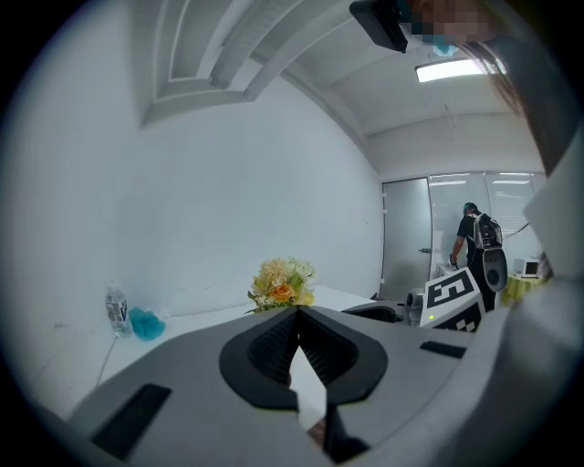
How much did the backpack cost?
The photo gives no way to tell what the backpack cost.
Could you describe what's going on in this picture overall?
A wide fisheye view looks past a dark gripper toward a white-walled room with a light-coloured table. On and around the table are a bouquet, a clear bottle and a crumpled blue item. On the right, someone wearing a backpack stands near glass panels, and part of another person is visible close to the camera.
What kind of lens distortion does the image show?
Strong fisheye distortion with dark corners
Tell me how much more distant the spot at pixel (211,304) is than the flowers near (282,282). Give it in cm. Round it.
around 30 cm
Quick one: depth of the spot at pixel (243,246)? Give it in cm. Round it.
around 64 cm
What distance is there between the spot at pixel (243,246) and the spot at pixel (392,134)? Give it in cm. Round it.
around 286 cm
